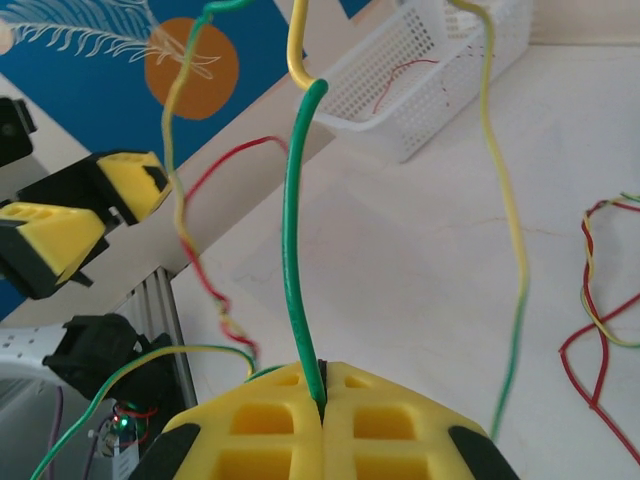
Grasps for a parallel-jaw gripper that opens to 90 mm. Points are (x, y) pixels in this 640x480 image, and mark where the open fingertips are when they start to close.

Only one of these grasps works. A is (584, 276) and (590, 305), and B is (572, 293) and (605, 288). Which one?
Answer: B

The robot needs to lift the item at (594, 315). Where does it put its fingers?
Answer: [[567, 292], [608, 289]]

